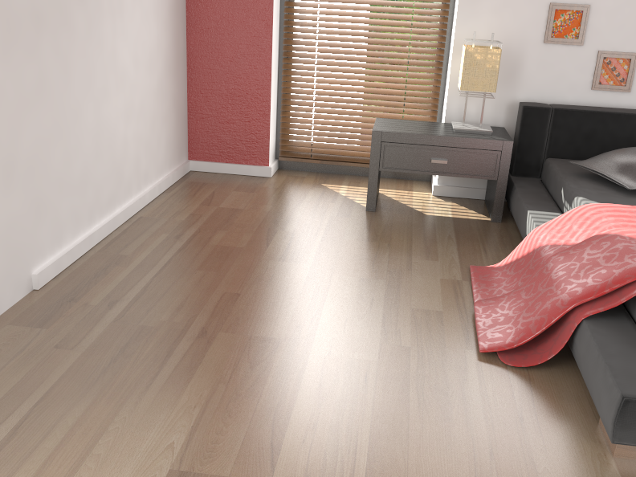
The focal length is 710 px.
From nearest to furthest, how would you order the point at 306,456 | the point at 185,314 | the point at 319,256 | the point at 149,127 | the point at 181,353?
the point at 306,456, the point at 181,353, the point at 185,314, the point at 319,256, the point at 149,127

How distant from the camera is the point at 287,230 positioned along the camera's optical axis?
3.38 m

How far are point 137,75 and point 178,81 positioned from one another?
0.63 m

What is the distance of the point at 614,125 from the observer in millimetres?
3693

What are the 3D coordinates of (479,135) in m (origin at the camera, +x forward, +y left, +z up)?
(3.64, -0.82, 0.52)

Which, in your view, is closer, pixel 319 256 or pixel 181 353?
pixel 181 353

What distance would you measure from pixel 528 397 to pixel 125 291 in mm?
1459

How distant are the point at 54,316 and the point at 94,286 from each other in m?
0.28

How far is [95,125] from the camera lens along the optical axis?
300cm

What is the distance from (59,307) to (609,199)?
2.24 metres

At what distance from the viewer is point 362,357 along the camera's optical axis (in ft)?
7.32

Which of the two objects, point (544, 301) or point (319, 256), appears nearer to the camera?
point (544, 301)

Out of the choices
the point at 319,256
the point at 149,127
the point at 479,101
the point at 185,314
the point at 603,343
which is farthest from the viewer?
the point at 479,101

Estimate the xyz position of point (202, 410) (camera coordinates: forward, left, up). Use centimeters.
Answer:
(190, 31, -46)

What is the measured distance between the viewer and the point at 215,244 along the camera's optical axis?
3.14 meters

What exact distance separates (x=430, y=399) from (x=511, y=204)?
6.19 ft

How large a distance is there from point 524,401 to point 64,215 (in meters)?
1.84

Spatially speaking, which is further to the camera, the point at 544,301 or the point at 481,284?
the point at 481,284

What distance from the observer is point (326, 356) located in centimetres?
223

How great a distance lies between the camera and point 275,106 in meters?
4.32

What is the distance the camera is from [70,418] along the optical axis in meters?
1.84

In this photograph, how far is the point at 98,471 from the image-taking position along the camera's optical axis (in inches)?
64.7

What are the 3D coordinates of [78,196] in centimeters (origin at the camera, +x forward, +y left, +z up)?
(290, 97, 17)
